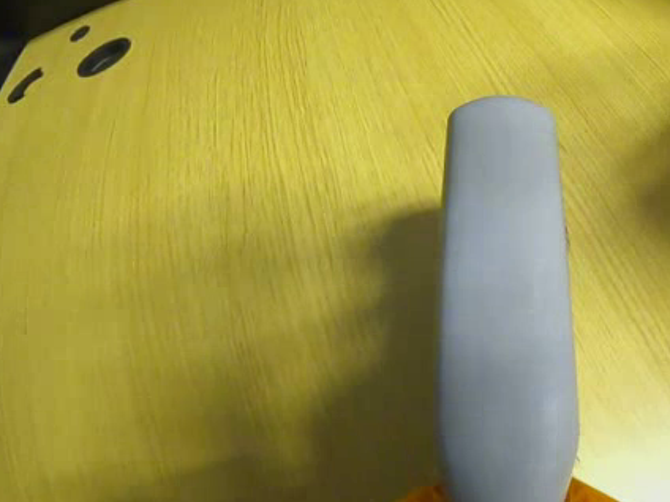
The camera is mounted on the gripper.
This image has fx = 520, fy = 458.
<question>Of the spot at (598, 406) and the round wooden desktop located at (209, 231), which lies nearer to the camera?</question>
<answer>the spot at (598, 406)</answer>
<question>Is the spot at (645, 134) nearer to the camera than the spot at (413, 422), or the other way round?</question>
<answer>the spot at (413, 422)</answer>
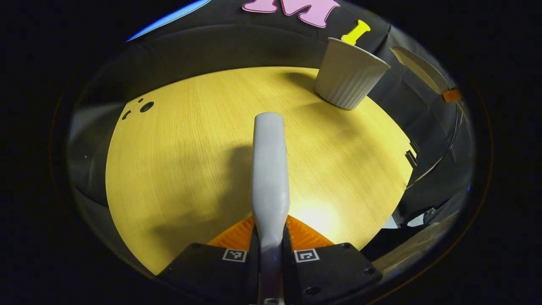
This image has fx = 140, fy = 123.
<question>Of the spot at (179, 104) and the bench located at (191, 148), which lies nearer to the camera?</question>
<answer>the bench located at (191, 148)</answer>
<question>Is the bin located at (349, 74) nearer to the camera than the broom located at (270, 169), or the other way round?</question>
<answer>the broom</answer>
